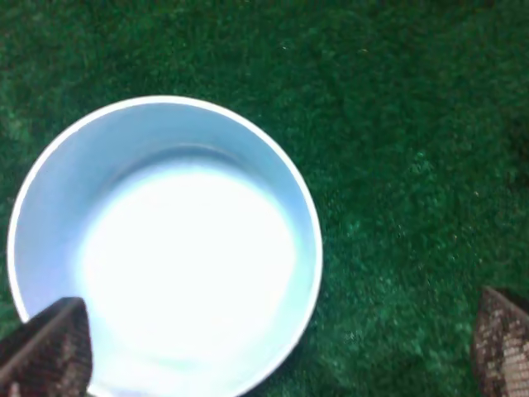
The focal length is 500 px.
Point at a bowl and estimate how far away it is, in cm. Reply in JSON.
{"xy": [164, 212], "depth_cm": 23.8}
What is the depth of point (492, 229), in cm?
24.2
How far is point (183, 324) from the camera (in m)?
0.24
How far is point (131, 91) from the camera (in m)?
0.24
